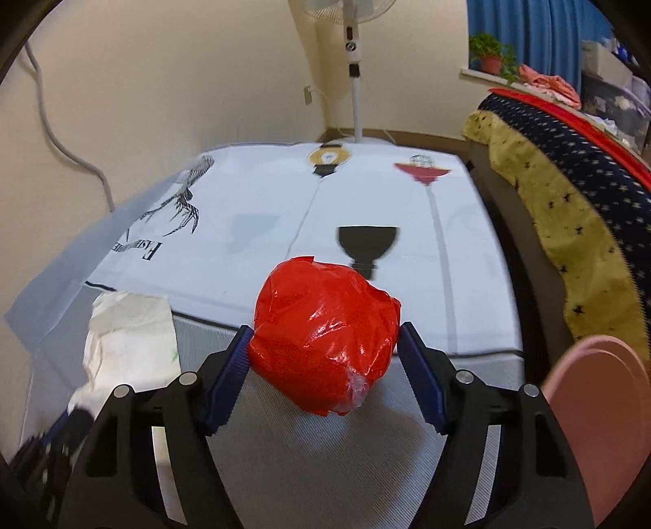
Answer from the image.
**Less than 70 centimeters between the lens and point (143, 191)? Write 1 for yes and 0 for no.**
1

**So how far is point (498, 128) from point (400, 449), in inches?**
30.4 inches

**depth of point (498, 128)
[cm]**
49.7 centimeters

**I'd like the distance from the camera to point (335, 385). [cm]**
9.1 centimeters

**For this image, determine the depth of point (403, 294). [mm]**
176 millimeters

